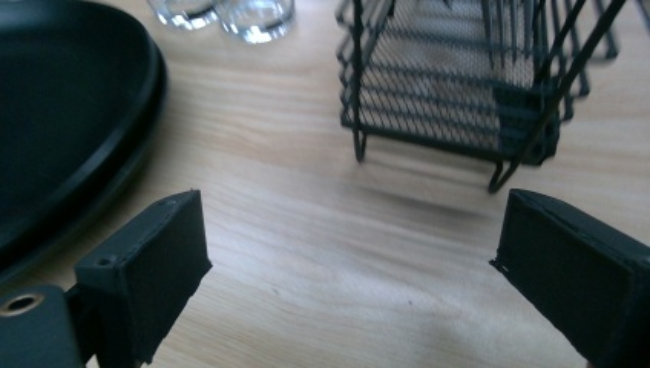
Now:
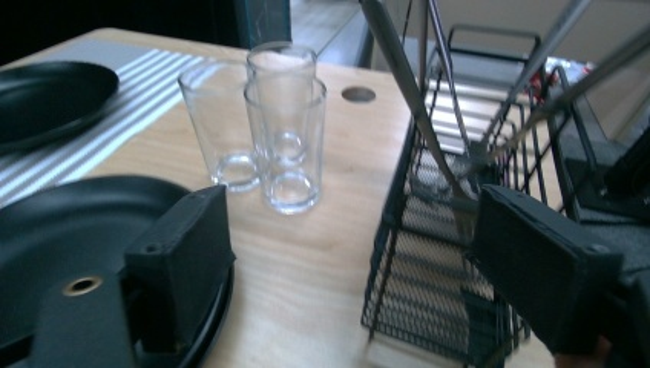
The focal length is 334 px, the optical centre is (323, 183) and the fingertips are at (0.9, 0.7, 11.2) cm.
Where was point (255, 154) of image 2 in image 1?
out of view
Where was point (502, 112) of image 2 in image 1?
out of view
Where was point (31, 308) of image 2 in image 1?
out of view
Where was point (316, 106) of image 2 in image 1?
out of view
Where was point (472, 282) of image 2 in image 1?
[503, 70]
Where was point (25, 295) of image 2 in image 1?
out of view
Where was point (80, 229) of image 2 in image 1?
out of view
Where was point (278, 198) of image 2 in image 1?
[240, 27]
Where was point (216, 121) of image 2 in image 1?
out of view
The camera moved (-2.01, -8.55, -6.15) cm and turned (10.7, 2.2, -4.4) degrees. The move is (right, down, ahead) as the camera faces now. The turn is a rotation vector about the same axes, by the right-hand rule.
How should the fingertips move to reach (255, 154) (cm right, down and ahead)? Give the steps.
Match in image 1: out of view, so can't triangulate
Estimated depth ≈ 28.0 cm
Right of the camera = (x − centre x) × depth ÷ focal length = (255 − 323) × 28.0 ÷ 334 = -5.7 cm
Down from the camera = (y − centre y) × depth ÷ focal length = (154 − 183) × 28.0 ÷ 334 = -2.4 cm
Offset = (right, down, depth) − fingertips = (-5.7, -2.4, 28.0) − (0.9, 0.7, 11.2) = (-6.6, -3.1, 16.8) cm
If I closed now, would that point be between the fingertips? no
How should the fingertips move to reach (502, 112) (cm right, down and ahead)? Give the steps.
Match in image 1: out of view, so can't triangulate
Estimated depth ≈ 26.5 cm
Right of the camera = (x − centre x) × depth ÷ focal length = (502 − 323) × 26.5 ÷ 334 = 14.2 cm
Down from the camera = (y − centre y) × depth ÷ focal length = (112 − 183) × 26.5 ÷ 334 = -5.6 cm
Offset = (right, down, depth) − fingertips = (14.2, -5.6, 26.5) − (0.9, 0.7, 11.2) = (13.3, -6.3, 15.3) cm
If I closed now, would that point be between the fingertips? no
